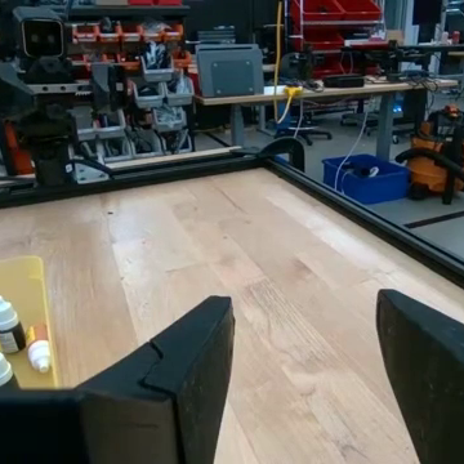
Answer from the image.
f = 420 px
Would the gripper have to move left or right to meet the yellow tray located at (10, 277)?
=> left
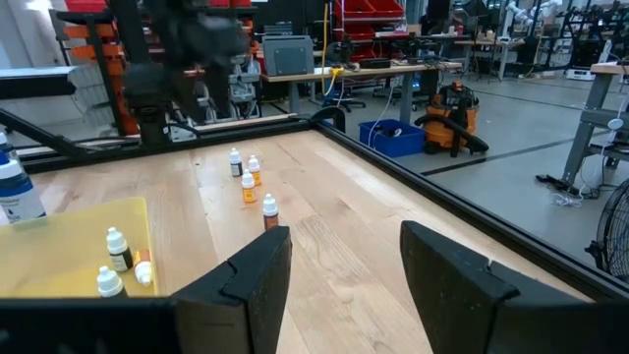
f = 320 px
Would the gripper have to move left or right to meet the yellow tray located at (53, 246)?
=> left
